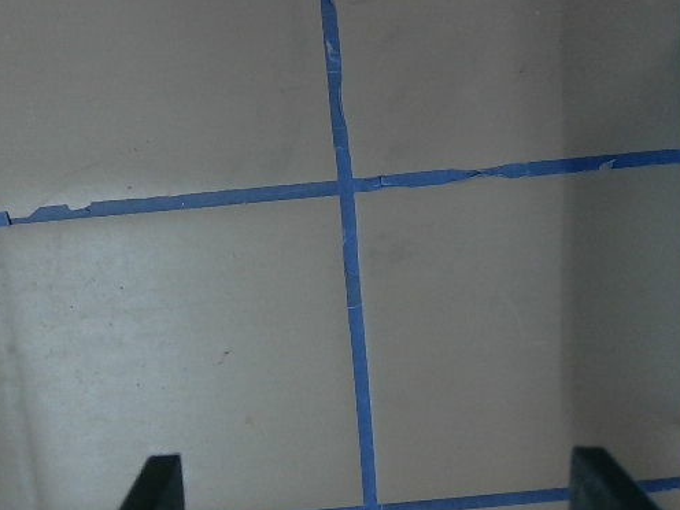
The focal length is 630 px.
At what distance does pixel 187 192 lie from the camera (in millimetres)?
429

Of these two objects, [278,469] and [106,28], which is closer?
[106,28]

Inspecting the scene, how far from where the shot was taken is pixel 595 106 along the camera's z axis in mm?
425

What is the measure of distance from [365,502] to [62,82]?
36.5cm

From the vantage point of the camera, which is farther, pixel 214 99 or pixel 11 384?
pixel 11 384

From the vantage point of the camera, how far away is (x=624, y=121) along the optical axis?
1.404 ft

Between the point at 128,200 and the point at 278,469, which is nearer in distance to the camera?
the point at 128,200

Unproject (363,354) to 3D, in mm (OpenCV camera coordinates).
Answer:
(17, 71, 454)

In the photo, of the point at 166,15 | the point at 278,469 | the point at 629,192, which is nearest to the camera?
the point at 166,15

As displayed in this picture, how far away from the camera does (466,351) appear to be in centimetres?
45.5

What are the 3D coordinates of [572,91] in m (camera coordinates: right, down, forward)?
(0.156, -0.110, 0.423)

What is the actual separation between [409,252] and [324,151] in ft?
0.30

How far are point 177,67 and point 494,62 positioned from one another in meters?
0.21

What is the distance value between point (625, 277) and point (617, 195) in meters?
0.06

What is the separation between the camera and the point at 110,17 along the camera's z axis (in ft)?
1.33

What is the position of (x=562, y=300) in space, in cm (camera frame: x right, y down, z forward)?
(15.7, 3.2, 45.0)

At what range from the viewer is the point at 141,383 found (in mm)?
454

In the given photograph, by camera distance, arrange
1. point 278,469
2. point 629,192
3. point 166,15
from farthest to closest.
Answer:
1. point 278,469
2. point 629,192
3. point 166,15

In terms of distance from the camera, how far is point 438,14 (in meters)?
0.41

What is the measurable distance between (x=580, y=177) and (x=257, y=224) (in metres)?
0.22

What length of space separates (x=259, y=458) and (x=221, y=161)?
21.7cm

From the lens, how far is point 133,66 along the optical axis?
413 millimetres

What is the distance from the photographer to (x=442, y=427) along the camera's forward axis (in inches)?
18.32
